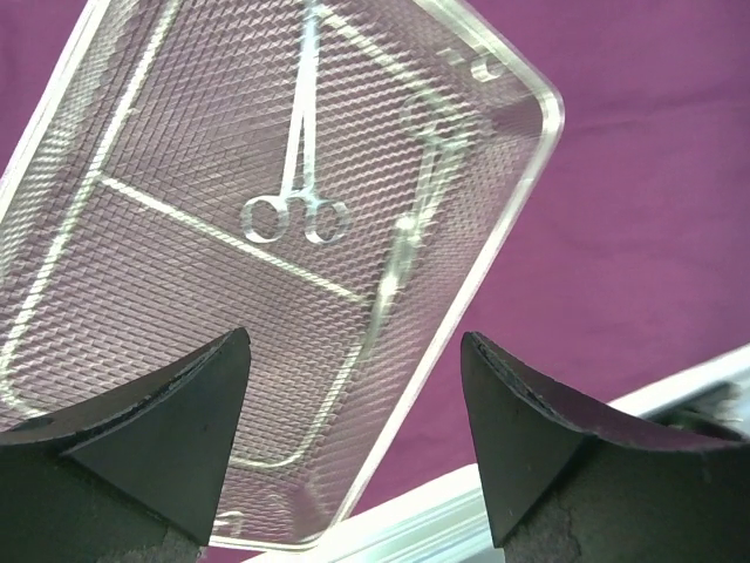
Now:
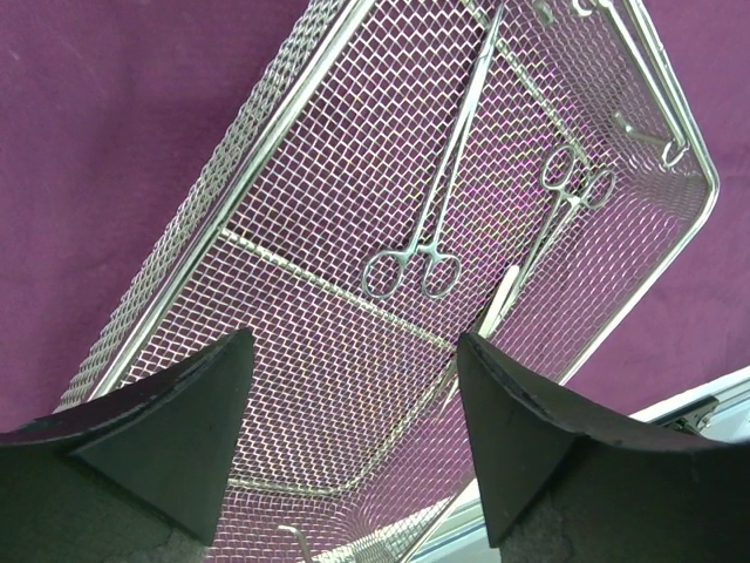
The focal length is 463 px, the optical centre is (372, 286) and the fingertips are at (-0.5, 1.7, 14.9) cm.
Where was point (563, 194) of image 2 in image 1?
[436, 141]
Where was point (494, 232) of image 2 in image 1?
[376, 178]
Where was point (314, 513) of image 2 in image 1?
[258, 491]
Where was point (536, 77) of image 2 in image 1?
[371, 38]
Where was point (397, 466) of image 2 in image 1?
[340, 437]
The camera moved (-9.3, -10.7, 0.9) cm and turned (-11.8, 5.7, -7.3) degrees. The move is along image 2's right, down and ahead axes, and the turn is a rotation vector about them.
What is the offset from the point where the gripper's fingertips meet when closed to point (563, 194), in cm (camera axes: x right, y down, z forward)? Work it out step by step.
Same point in image 1: (436, 141)
Lens distortion: small
Corrected for the turn = (436, 141) rotated by (11.8, -5.7, 7.3) degrees = (419, 37)
Parallax in y = 37 - 194 = -157 px
Pixels from centre = 37 - 286 = -249 px
Depth = (focal length * move down - pixels from centre * move ahead) / parallax = (463 * (-10.7) - (-249) * 0.9) / (-157) = (-4954.1 - (-224.1)) / (-157) = -4730 / (-157) = 30.1 cm
Right of the camera = (x - centre x) * depth / focal length = (563 - 372) * 30.1 / 463 = 12.4 cm
Down from the camera = (y - centre y) * depth / focal length = (194 - 286) * 30.1 / 463 = -6.0 cm
From the fingertips = (right, down, depth) - fingertips = (12.4, -6.0, 30.1) - (-0.5, 1.7, 14.9) = (12.9, -7.7, 15.2) cm
Between the fingers? no
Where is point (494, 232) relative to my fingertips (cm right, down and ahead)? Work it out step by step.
Same point in image 1: (376, 178)
Lens distortion: small
Corrected for the turn = (376, 178) rotated by (11.8, -5.7, 7.3) degrees = (350, 69)
Parallax in y = 69 - 232 = -163 px
Pixels from centre = 69 - 286 = -217 px
Depth = (focal length * move down - pixels from centre * move ahead) / parallax = (463 * (-10.7) - (-217) * 0.9) / (-163) = (-4954.1 - (-195.3)) / (-163) = -4758.8 / (-163) = 29.2 cm
Right of the camera = (x - centre x) * depth / focal length = (494 - 372) * 29.2 / 463 = 7.7 cm
Down from the camera = (y - centre y) * depth / focal length = (232 - 286) * 29.2 / 463 = -3.4 cm
From the fingertips = (right, down, depth) - fingertips = (7.7, -3.4, 29.2) - (-0.5, 1.7, 14.9) = (8.2, -5.1, 14.3) cm
Between the fingers? no
